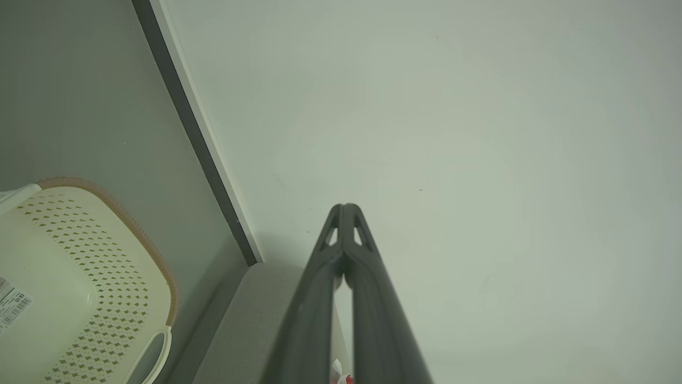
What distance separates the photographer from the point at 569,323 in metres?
0.90

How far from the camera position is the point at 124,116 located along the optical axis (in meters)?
0.52

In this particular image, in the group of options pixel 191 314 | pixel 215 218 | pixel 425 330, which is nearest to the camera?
pixel 191 314

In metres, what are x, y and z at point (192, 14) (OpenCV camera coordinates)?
(-0.318, -0.399, 0.516)

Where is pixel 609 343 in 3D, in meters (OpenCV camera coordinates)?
(0.969, 0.511, 0.887)

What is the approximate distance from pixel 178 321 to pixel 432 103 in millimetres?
809

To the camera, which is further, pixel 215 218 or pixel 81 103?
pixel 215 218

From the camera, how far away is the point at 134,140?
21.17 inches

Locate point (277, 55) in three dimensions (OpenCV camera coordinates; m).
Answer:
(-0.145, -0.322, 0.549)

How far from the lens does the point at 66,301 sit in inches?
15.67

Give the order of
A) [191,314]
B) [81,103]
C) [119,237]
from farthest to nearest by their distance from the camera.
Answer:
[191,314] → [81,103] → [119,237]

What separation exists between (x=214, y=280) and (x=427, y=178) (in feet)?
2.26

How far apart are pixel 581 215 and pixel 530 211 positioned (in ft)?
0.44

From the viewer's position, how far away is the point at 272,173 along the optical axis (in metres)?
0.70

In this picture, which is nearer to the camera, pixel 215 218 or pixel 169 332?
pixel 169 332

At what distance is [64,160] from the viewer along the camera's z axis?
407mm

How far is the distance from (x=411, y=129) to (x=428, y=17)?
0.22 m

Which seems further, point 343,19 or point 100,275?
point 343,19

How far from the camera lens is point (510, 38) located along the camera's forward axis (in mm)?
497

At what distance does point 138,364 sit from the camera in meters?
0.39

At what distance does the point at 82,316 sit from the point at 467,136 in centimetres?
85.1

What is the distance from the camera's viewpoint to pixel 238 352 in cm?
57.7

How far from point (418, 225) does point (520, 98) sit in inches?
15.68
